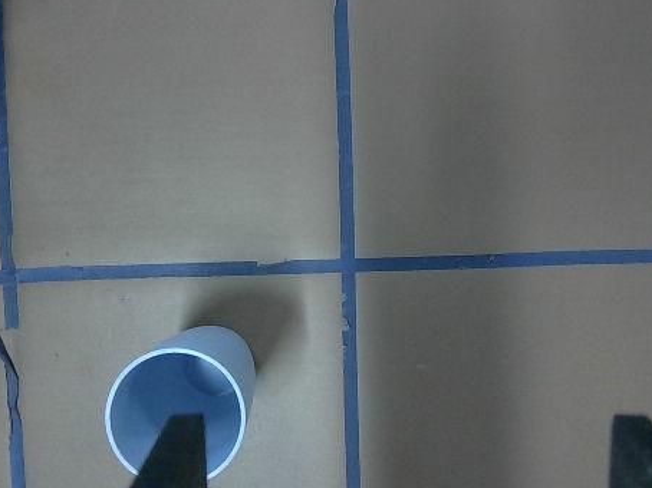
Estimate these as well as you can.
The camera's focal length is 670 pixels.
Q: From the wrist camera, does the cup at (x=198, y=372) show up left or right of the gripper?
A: left
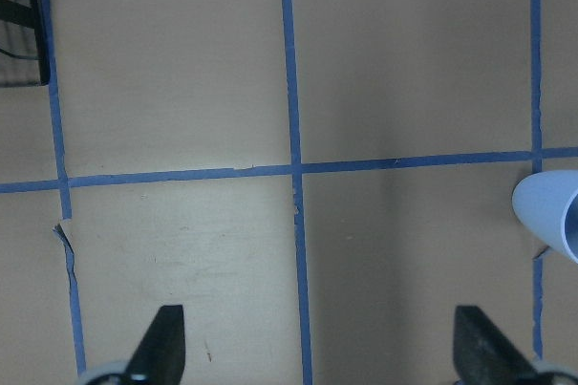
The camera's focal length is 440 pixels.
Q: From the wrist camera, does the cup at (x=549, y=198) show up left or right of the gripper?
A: right
